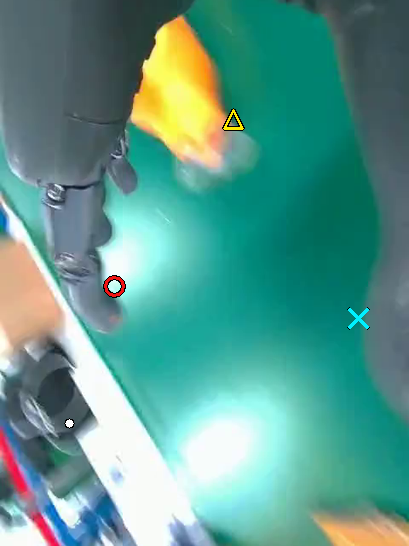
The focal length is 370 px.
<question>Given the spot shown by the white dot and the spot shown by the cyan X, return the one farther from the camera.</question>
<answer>spot shown by the white dot</answer>
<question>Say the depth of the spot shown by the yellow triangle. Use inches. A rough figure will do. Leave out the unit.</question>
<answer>12</answer>
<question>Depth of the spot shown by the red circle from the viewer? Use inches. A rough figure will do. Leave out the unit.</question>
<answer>22</answer>
